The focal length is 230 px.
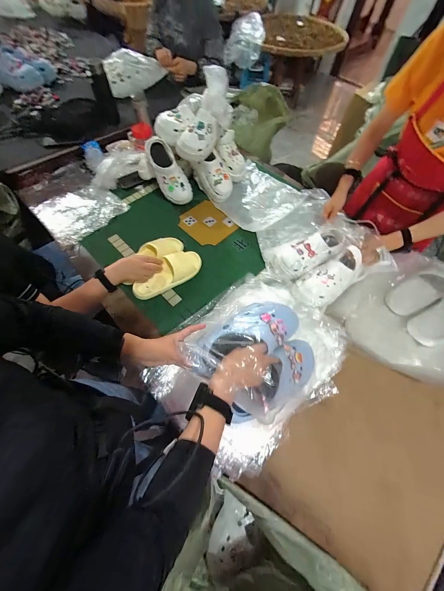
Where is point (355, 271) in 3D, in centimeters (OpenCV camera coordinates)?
(40.7, -7.4, 69.9)

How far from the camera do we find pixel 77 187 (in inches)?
36.72

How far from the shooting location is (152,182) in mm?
945

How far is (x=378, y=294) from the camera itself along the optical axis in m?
0.725

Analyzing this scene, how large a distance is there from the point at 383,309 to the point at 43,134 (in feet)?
4.658

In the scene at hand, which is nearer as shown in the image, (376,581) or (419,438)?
(376,581)

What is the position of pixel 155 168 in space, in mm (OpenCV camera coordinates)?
(-239, -460, 830)

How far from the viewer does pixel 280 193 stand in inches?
36.73

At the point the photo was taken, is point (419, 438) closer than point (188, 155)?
Yes

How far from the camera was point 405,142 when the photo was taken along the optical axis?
69.9 cm

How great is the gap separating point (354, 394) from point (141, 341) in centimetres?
60.4

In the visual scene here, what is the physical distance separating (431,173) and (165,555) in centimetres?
101.3

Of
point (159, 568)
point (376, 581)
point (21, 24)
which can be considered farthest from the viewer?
point (21, 24)

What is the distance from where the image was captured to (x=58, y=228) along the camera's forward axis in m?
0.850

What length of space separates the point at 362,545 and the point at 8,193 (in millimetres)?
1468

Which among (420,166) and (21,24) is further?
(21,24)

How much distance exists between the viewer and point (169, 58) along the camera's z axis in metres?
1.076

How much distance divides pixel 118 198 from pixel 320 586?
49.27 inches

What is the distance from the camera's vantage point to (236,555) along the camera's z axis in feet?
2.421

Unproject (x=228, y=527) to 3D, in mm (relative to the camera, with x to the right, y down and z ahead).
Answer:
(20, 754, 746)

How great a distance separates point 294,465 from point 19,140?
4.883 ft

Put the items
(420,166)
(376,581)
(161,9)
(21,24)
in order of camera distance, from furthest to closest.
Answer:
(21,24), (161,9), (420,166), (376,581)

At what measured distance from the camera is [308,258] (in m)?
0.732
